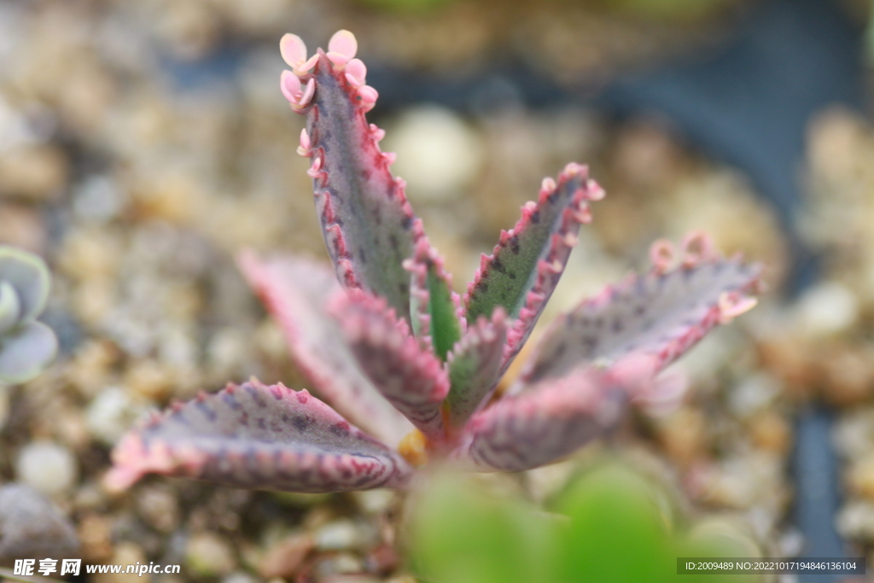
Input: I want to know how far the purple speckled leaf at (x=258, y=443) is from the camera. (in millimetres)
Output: 120 mm
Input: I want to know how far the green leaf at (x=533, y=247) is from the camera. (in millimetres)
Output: 132 mm
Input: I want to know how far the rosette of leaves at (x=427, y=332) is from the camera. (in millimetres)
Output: 128 mm
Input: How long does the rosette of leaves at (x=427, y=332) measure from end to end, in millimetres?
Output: 77 mm
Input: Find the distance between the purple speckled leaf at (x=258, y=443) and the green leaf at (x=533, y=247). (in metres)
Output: 0.039 m
